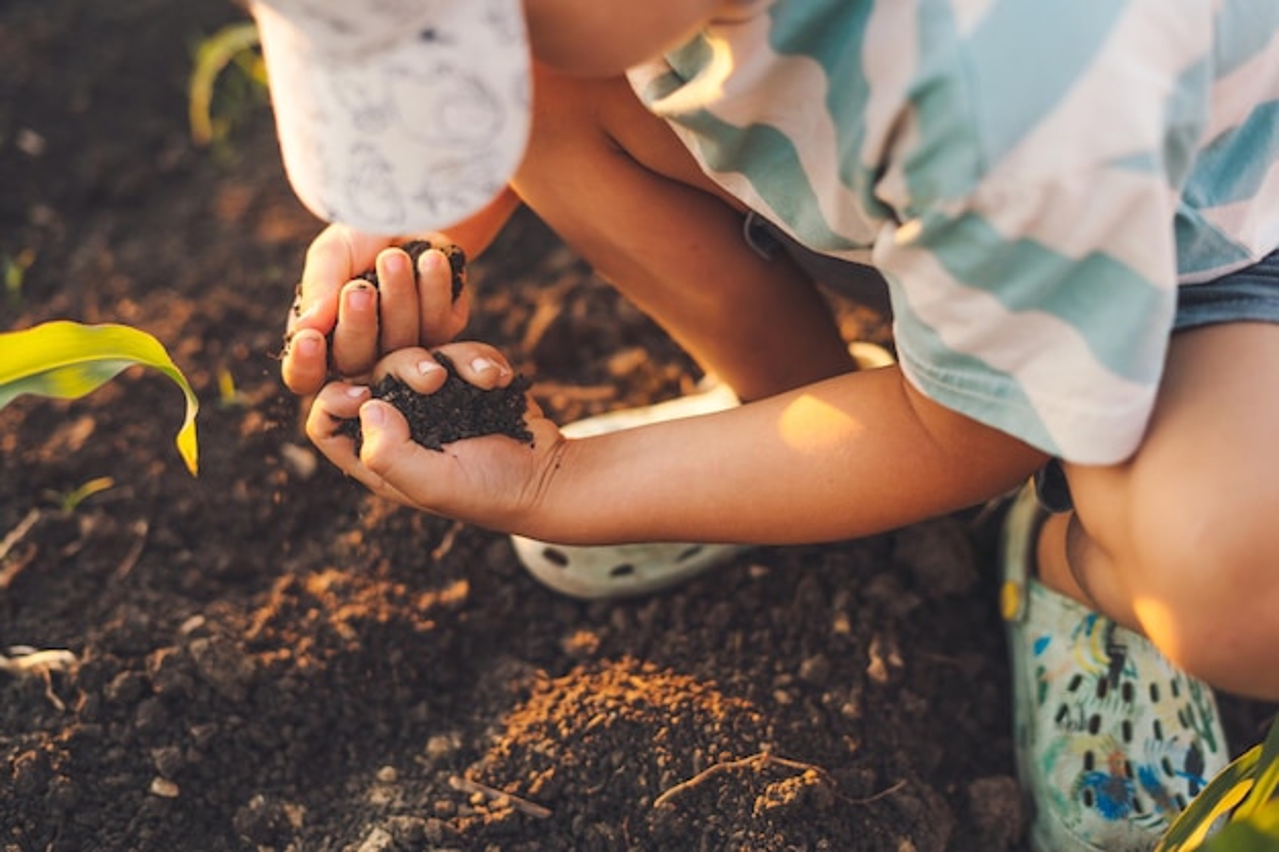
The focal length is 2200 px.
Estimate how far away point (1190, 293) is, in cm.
71.9
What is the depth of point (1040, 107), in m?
0.637
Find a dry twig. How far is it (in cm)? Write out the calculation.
Position in the image: (756, 767)
Endpoints: (654, 799), (904, 781)
Apparent span = √((904 - 654)² + (799 - 781)²) = 251 px
Real span ≈ 8.8 cm
Distance = focal length × real span / apparent span = 2200 × 8.8 / 251 = 77.1 cm
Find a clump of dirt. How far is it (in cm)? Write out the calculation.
Position in the image: (452, 409)
Endpoints: (338, 426), (528, 407)
Apparent span = √((528 - 338)² + (426 - 407)²) = 191 px
Real span ≈ 6.6 cm
Distance = focal length × real span / apparent span = 2200 × 6.6 / 191 = 76.0 cm
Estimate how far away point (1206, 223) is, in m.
0.695
